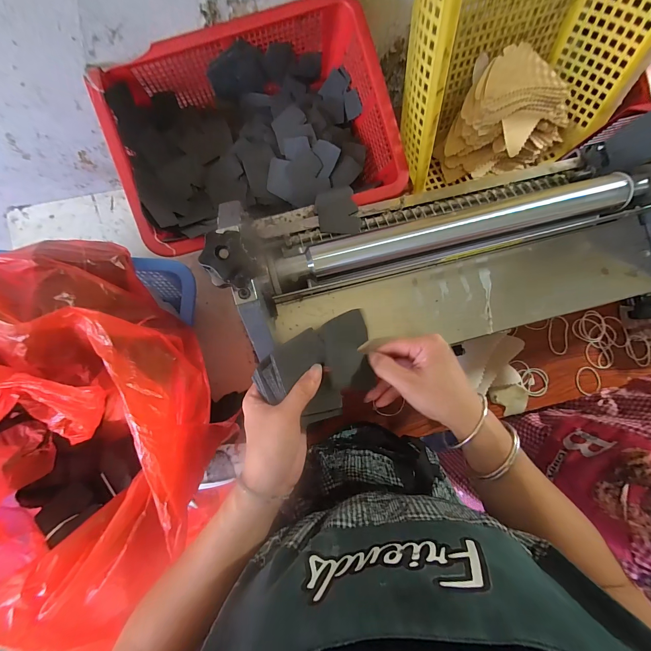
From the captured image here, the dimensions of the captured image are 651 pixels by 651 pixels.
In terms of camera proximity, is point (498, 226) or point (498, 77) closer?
point (498, 226)

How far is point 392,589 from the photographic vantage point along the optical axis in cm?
17.1

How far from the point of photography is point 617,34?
0.464 m

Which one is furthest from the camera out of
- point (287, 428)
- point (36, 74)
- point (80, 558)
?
point (36, 74)

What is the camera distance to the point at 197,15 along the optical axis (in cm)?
41.9

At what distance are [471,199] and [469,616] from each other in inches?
17.18

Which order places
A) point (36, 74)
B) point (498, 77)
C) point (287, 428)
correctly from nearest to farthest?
point (287, 428)
point (36, 74)
point (498, 77)

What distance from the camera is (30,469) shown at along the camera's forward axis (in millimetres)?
373

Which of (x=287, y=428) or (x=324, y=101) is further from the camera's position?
(x=324, y=101)

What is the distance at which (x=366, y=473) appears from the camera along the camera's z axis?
0.380 m

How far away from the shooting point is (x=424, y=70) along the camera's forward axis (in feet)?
1.306

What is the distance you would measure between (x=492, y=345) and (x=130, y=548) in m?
0.545

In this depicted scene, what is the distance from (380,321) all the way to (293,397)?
14.9 cm

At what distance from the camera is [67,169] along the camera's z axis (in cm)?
60.6

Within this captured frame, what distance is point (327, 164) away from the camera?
48.8 cm

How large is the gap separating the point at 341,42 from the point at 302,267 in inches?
16.36

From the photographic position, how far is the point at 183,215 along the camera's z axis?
0.468 metres

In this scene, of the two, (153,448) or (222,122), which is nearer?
(153,448)

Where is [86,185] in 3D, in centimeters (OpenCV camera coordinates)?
(-51.0, -29.8, 66.2)

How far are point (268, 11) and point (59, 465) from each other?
67.3 cm

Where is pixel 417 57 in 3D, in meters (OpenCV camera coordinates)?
(0.119, -0.347, 0.403)

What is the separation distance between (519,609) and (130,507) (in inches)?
13.84

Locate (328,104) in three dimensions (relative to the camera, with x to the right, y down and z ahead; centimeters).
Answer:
(0.6, -36.6, 51.5)
